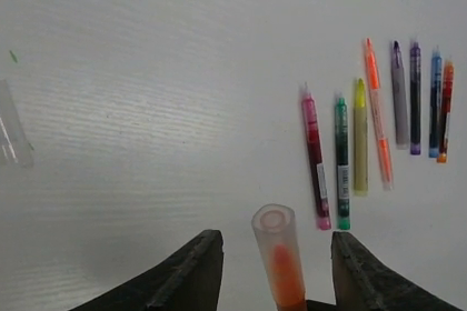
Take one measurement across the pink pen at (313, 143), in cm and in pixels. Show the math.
Real span ≈ 12.0 cm
Edge pixels: (306, 85), (325, 229)
Apparent span = √((325 - 306)² + (229 - 85)²) = 145 px
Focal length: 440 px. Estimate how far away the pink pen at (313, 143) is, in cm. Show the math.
Distance = focal length · real span / apparent span = 440 · 12.0 / 145 = 36.4 cm
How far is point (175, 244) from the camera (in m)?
0.28
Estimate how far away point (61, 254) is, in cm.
22.9
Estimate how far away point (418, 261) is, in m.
0.49
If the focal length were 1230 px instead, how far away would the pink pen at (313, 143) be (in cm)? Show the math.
Distance = focal length · real span / apparent span = 1230 · 12.0 / 145 = 101.8 cm
